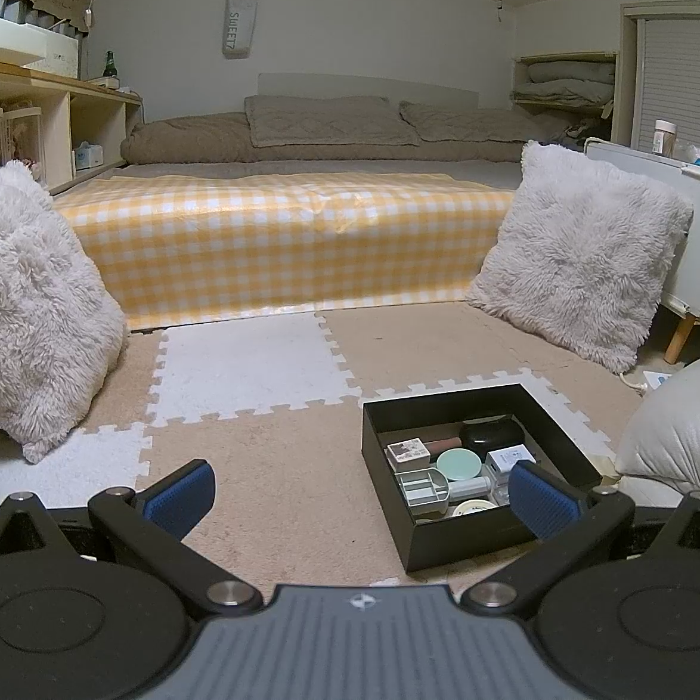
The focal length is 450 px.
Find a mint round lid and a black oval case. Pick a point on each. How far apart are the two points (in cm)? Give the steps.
Mint round lid: at (458, 466), depth ≈ 46.1 cm
Black oval case: at (491, 433), depth ≈ 49.1 cm
Difference in the image plane ≈ 5.4 cm
Depth difference = 49.1 - 46.1 = 3.0 cm
Total distance = sqrt(difference in the image plane^2 + depth difference^2) = sqrt(5.4^2 + 3.0^2) = 6.2 cm
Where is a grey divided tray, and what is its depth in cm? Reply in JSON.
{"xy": [424, 486], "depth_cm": 43.6}
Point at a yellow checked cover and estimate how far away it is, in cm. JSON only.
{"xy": [279, 235], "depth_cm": 72.5}
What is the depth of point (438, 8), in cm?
175.6
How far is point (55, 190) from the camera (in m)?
0.81
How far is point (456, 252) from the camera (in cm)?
85.3
